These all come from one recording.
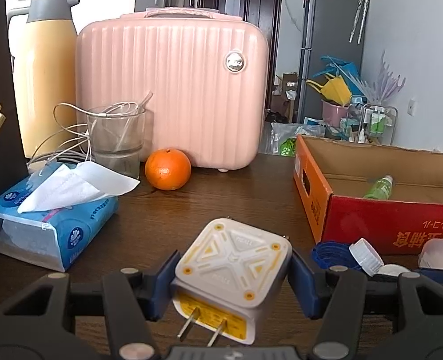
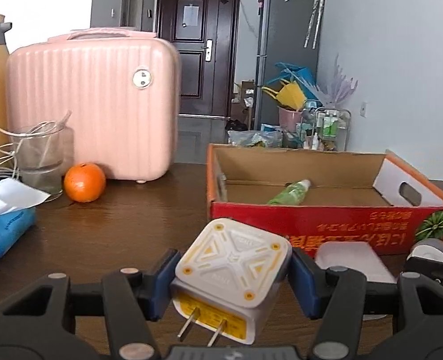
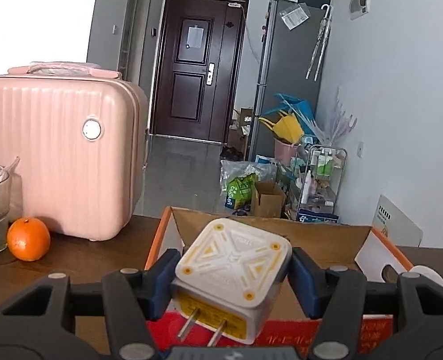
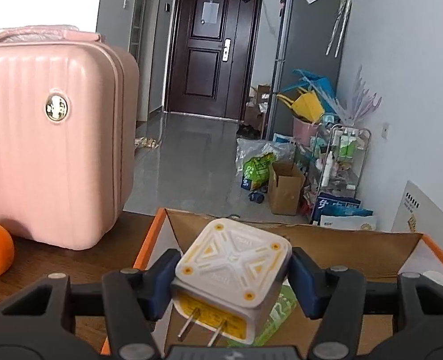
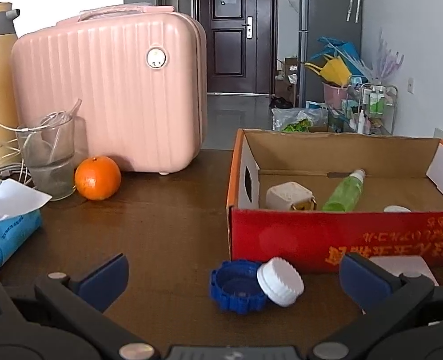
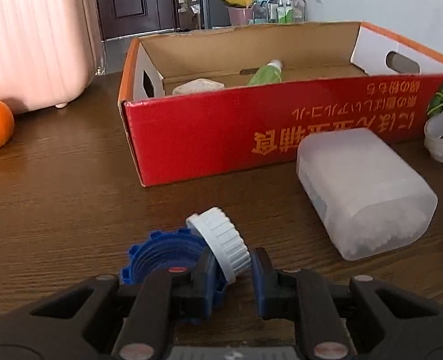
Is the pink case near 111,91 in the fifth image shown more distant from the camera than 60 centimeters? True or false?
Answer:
False.
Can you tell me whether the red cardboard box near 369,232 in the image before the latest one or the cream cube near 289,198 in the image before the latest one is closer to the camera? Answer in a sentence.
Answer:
The closer one is the red cardboard box.
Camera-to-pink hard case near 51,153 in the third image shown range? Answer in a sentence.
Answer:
That's 42.1 centimeters.
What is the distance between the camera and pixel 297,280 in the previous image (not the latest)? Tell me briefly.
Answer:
Close to 26.6 centimeters.
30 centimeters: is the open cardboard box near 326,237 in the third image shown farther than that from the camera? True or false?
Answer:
True.
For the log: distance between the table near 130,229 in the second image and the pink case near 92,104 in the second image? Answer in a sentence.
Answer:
The distance is about 21.3 centimeters.
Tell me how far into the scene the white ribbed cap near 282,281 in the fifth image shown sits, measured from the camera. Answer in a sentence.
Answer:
The camera is 25.0 centimeters from the white ribbed cap near 282,281 in the fifth image shown.
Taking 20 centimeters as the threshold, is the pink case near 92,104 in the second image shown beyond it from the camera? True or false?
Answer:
True.
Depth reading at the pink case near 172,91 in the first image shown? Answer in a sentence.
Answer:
I'd estimate 47.7 centimeters.
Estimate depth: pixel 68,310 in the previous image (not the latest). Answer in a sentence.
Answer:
It's about 7.3 centimeters away.
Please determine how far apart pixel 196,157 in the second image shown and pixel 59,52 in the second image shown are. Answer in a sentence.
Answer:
I get 273.7 centimeters.
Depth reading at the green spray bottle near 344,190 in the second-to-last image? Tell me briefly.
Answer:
Estimated at 38.9 centimeters.
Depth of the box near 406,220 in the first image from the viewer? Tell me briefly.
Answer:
About 31.8 centimeters from the camera.
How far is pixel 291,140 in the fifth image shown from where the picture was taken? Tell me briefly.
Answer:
47.4 centimeters from the camera.
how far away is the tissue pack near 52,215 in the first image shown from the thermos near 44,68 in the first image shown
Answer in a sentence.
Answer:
My estimate is 33.8 centimeters.
